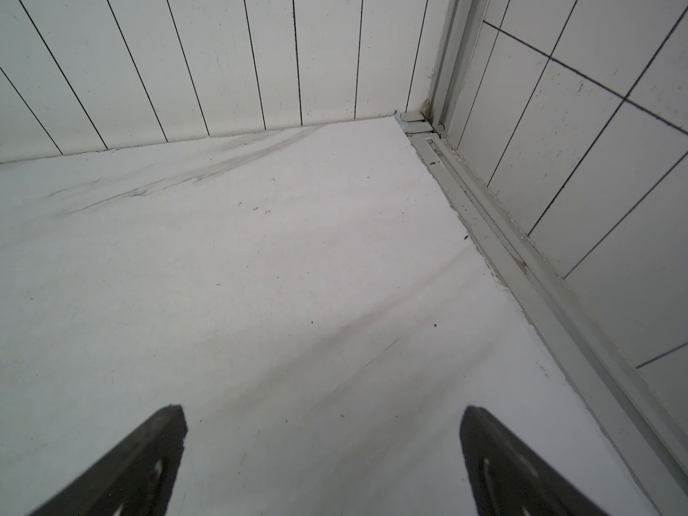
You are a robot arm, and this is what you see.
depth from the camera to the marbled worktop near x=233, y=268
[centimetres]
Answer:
about 23.1 centimetres
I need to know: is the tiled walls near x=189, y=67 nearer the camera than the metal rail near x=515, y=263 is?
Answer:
no
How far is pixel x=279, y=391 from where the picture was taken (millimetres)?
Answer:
about 176 millimetres
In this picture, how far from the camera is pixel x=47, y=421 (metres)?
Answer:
about 0.156 metres
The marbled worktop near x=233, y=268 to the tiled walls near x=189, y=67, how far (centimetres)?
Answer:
about 25.7 centimetres
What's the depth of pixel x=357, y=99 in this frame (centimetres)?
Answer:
about 39.5 centimetres
